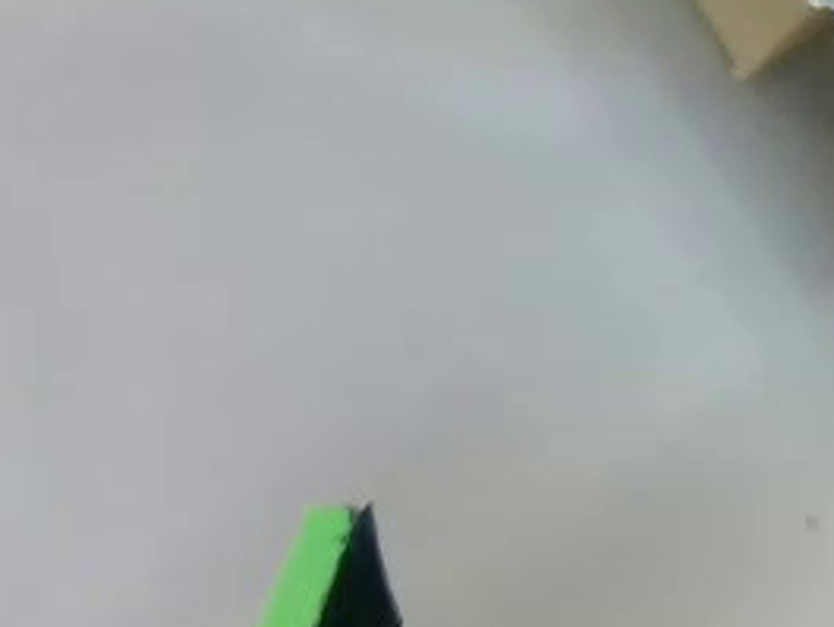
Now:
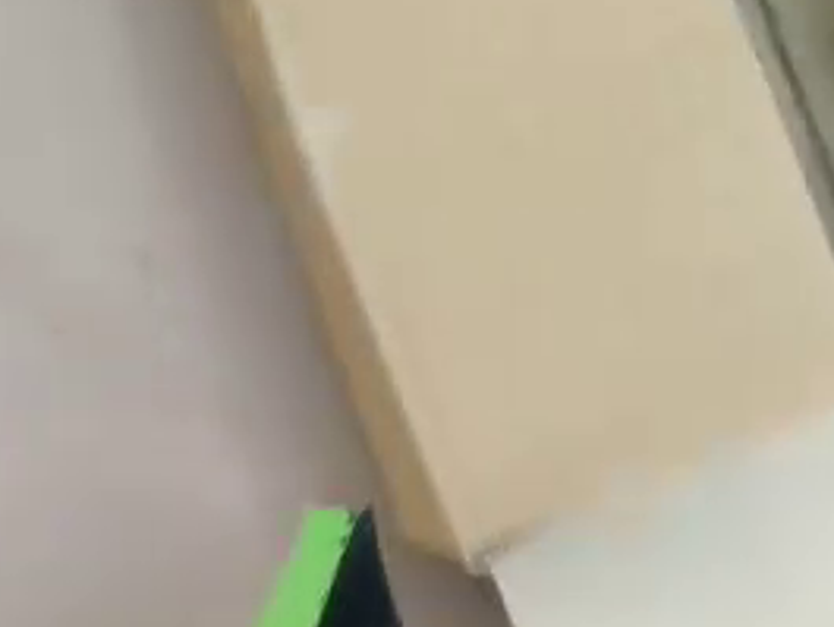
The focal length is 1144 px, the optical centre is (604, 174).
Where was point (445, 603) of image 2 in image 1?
[813, 157]
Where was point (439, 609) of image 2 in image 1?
[807, 166]
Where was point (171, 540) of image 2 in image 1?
[489, 144]
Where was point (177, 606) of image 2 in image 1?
[510, 218]
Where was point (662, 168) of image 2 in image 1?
out of view
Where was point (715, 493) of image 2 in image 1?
out of view
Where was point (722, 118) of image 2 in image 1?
out of view
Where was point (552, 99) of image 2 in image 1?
out of view
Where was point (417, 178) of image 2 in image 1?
out of view
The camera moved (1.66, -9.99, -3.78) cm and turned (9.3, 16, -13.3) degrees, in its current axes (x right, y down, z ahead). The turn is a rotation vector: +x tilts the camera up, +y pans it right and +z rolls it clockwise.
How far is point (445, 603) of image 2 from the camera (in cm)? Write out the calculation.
Match in image 1: (813, 157)
Lens distortion: too large to triangulate
Depth ≈ 39.5 cm
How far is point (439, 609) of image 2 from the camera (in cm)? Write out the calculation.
Match in image 1: (807, 166)
Lens distortion: too large to triangulate
Depth ≈ 39.4 cm
